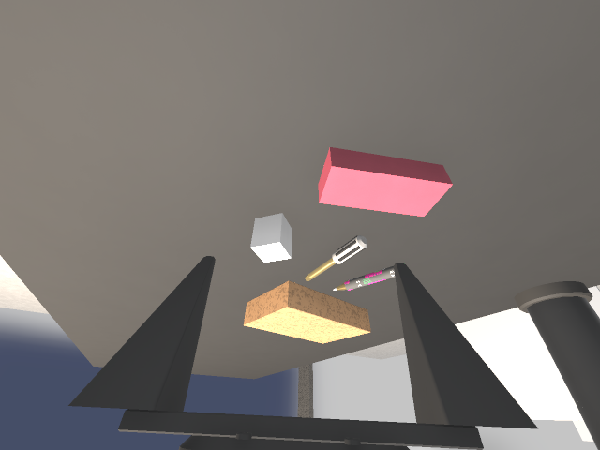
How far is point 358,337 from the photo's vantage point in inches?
25.68

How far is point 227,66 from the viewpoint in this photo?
0.489 feet

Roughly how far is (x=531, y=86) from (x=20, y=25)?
0.30m

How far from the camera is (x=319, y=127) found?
180 millimetres

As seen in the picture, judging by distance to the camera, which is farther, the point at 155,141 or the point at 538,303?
the point at 538,303

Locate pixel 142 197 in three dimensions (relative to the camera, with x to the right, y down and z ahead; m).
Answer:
(-0.154, -0.027, 0.241)

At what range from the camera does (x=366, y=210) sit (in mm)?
250

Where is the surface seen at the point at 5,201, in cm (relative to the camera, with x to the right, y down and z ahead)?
(-29.7, -2.4, 24.9)

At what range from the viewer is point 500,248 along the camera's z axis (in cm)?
30.2

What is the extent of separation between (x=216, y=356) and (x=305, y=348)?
14.32 inches

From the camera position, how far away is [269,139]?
0.19m

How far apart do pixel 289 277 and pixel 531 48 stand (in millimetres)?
329

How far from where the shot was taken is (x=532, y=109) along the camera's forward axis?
0.545ft

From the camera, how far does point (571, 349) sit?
0.34 meters

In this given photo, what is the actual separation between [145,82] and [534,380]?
7.879 ft

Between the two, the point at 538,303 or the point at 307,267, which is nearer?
the point at 307,267

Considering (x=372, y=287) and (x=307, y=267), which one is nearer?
(x=307, y=267)
